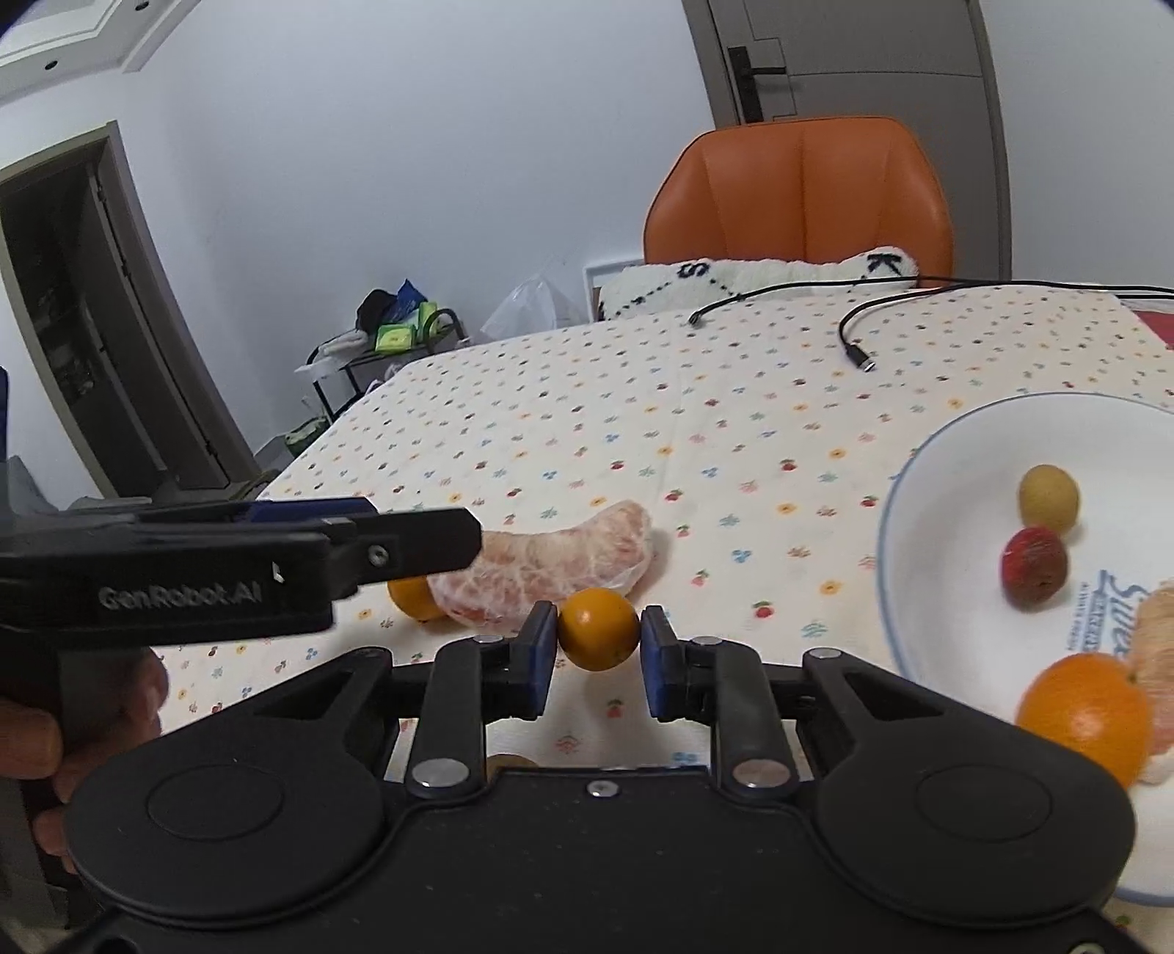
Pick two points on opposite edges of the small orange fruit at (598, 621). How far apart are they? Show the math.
Real size ≈ 2.1 cm
Endpoints: (598, 588), (598, 671)
Apparent size = 671 - 588 = 83 px
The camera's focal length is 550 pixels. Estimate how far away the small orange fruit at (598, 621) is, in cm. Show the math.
Depth = focal length · real size / apparent size = 550 · 2.1 / 83 = 13.9 cm
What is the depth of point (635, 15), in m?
1.123
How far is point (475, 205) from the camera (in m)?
1.597
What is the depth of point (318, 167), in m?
1.582
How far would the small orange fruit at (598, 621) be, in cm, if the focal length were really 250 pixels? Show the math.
Depth = focal length · real size / apparent size = 250 · 2.1 / 83 = 6.3 cm
